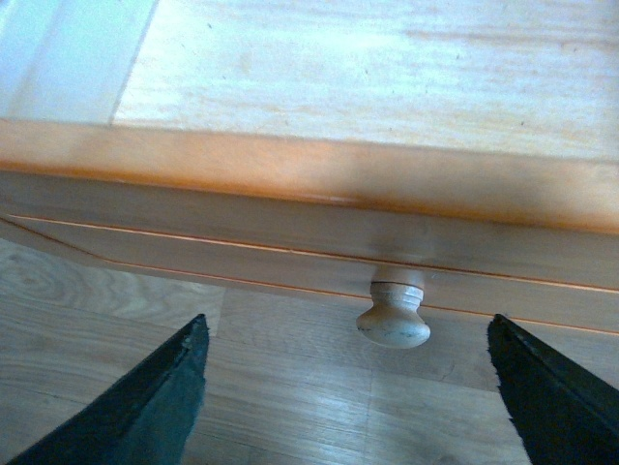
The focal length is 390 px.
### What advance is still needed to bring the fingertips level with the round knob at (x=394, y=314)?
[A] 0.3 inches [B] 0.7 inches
[B] 0.7 inches

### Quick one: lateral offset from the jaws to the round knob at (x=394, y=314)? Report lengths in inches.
0.7 inches right

